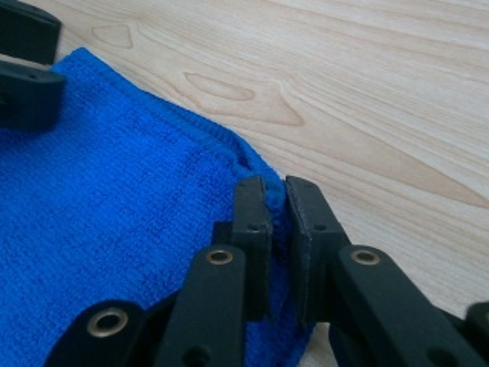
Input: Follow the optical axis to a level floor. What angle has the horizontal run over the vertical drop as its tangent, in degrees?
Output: 29°.
